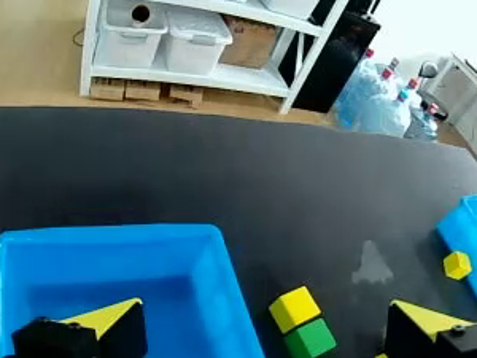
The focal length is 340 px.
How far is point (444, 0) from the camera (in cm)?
212.7
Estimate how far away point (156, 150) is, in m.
0.377
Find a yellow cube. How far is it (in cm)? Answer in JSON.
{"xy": [293, 307], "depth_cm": 28.0}
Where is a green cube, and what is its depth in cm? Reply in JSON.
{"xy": [310, 339], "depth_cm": 26.6}
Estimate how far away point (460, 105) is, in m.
2.901
